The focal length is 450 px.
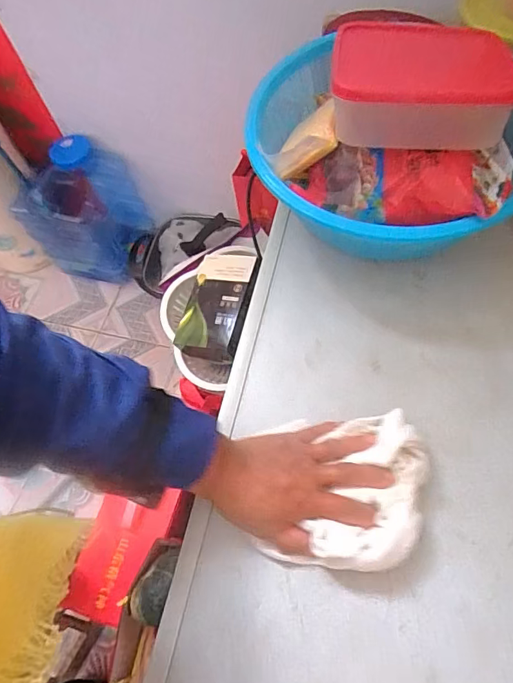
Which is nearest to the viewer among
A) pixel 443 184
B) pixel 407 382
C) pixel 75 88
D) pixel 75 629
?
pixel 443 184

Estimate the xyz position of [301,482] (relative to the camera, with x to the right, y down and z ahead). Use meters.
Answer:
(0.041, 0.123, 0.405)

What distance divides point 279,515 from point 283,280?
267 millimetres

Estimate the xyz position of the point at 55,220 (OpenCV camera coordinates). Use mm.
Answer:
(-529, -327, 1230)

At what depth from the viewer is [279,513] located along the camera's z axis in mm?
394

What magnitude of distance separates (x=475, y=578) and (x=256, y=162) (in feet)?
1.46

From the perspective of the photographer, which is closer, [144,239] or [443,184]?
[443,184]

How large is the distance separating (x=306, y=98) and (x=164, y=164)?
2.631ft

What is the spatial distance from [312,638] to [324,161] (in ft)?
1.52

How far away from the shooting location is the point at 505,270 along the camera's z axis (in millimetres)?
511

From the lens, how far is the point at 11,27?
105.9 cm

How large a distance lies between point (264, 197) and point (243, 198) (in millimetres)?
41

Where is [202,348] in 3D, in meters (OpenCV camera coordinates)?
(-0.088, 0.009, 0.782)

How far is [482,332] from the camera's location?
1.607ft

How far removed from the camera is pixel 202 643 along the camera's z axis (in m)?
0.40

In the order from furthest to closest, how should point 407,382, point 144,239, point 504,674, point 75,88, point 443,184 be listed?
1. point 144,239
2. point 75,88
3. point 407,382
4. point 443,184
5. point 504,674

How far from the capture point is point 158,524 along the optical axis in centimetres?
88.6

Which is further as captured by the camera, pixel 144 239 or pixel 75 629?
pixel 144 239

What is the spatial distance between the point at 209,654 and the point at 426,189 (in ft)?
1.53

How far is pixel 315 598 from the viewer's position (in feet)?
1.31

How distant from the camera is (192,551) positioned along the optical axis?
1.387 ft

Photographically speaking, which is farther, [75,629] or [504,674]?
[75,629]

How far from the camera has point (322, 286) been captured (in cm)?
52.8
